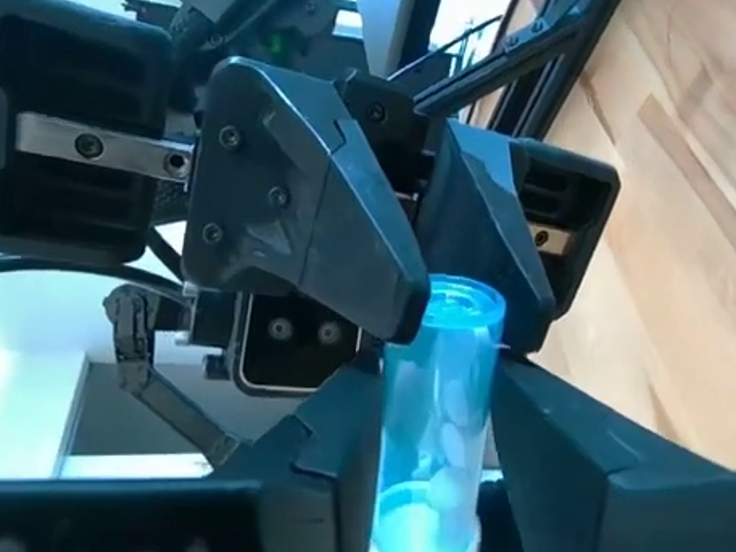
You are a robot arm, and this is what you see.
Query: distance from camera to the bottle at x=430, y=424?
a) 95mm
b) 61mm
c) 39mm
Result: a
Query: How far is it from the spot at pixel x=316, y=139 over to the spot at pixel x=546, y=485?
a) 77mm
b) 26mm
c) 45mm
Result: a
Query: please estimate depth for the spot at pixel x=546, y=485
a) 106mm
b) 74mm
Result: b
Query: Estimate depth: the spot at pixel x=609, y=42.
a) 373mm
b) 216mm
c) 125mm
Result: a
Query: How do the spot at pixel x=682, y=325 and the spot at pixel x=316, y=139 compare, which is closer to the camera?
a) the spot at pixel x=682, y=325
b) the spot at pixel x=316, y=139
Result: b
